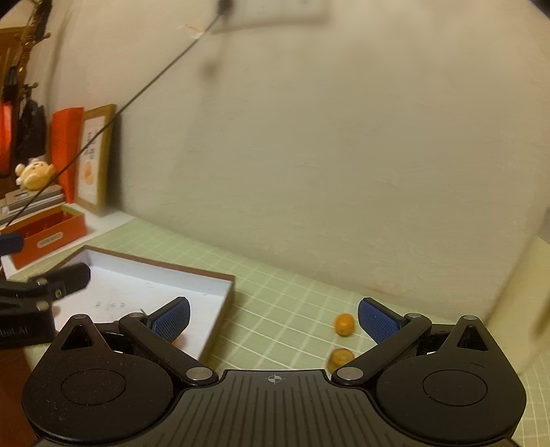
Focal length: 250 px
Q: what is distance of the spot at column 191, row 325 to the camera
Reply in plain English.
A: Measured from the camera, the spot at column 191, row 325 is 13.5 inches away.
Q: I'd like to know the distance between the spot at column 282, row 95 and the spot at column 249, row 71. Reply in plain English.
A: Going straight from the spot at column 282, row 95 to the spot at column 249, row 71 covers 3.5 inches.
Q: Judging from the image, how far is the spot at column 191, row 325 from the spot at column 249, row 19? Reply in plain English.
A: The distance from the spot at column 191, row 325 to the spot at column 249, row 19 is 22.3 inches.
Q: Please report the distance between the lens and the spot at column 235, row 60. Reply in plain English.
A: Measured from the camera, the spot at column 235, row 60 is 16.8 inches away.
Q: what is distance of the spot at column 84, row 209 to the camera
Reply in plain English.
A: Along the camera's viewing axis, the spot at column 84, row 209 is 27.9 inches out.
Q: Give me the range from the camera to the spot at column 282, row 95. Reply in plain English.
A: As far as I can tell, the spot at column 282, row 95 is 16.5 inches from the camera.
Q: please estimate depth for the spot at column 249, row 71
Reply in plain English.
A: In this image, the depth of the spot at column 249, row 71 is roughly 16.7 inches.
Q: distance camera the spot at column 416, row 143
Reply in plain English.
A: From where the picture was taken, the spot at column 416, row 143 is about 13.8 inches away.
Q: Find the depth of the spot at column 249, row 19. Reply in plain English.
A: From where the picture was taken, the spot at column 249, row 19 is about 14.7 inches away.
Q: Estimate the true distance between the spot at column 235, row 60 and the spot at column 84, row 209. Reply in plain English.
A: The spot at column 235, row 60 and the spot at column 84, row 209 are 27.3 inches apart.
